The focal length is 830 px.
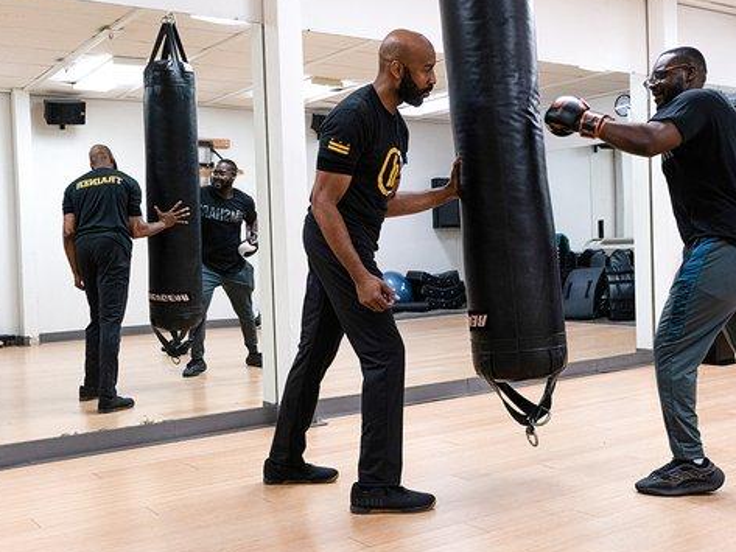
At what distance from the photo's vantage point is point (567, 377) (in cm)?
557

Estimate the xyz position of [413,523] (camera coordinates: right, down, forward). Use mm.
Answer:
(143, 787, 2648)

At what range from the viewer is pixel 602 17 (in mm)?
5937

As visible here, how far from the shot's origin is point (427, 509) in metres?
2.76

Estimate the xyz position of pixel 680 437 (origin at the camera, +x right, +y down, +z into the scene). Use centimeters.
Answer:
(107, 56, 287)

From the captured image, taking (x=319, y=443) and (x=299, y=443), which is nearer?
(x=299, y=443)

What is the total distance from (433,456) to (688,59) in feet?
6.02

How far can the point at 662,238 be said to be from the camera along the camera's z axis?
20.2ft

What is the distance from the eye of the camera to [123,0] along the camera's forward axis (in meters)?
3.95

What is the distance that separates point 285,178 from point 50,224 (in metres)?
1.64

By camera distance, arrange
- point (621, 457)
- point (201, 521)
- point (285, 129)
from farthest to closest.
point (285, 129) → point (621, 457) → point (201, 521)

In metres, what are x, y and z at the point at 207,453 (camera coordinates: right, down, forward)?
(-0.72, 0.80, 3.73)

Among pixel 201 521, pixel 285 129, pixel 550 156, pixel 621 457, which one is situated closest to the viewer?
pixel 201 521

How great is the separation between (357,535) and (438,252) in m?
8.89

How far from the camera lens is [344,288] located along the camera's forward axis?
2749mm

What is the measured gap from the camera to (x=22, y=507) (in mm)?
2972

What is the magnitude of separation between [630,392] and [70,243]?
11.0ft

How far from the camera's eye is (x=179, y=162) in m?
3.86

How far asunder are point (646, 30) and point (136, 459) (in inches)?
189

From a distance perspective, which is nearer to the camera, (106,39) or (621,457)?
(621,457)

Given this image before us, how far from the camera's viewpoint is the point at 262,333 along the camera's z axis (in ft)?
14.5

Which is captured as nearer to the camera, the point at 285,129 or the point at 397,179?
the point at 397,179

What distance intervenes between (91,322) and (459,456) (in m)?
2.41
